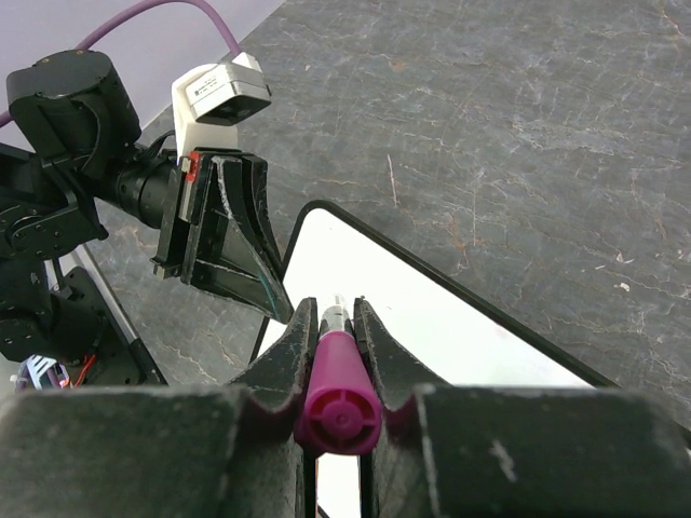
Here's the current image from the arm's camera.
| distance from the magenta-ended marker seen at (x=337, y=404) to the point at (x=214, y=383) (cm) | 37.5 |
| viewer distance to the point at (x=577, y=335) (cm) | 33.2 |
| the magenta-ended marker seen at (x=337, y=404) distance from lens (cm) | 7.2 |
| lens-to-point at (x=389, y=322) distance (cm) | 25.9 |
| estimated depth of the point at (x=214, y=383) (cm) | 41.2 |
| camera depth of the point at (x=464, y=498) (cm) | 3.1 |
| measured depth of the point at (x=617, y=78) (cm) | 41.5 |
